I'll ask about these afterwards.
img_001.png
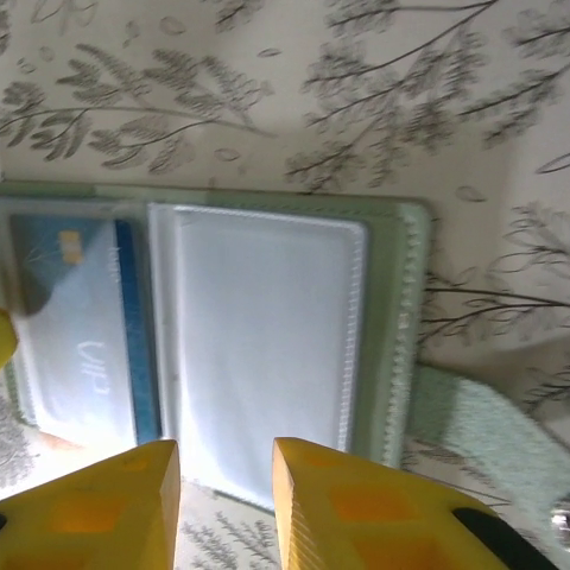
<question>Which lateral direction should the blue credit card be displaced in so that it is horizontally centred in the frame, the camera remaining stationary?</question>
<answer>right</answer>
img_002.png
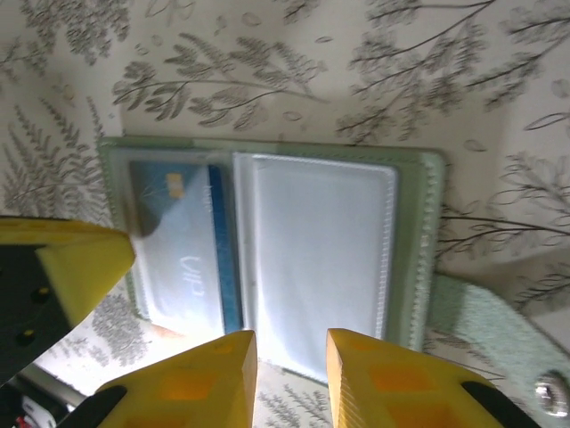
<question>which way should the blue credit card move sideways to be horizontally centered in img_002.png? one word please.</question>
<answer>right</answer>
